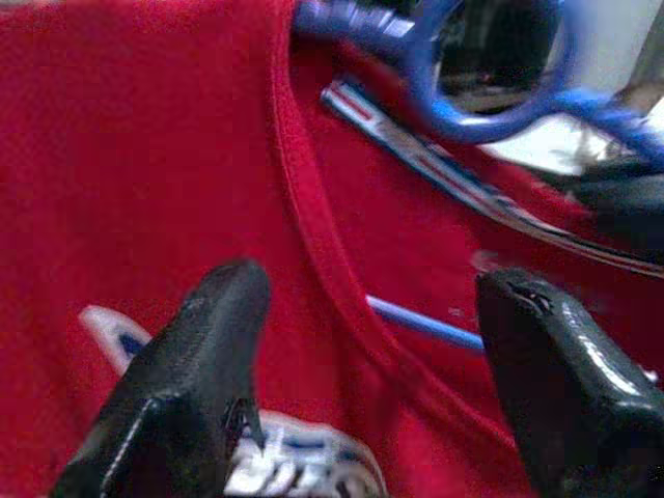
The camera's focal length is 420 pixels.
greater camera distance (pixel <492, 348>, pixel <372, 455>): pixel <372, 455>
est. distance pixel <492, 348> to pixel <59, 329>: 20.3 cm
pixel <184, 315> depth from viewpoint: 7.3 cm
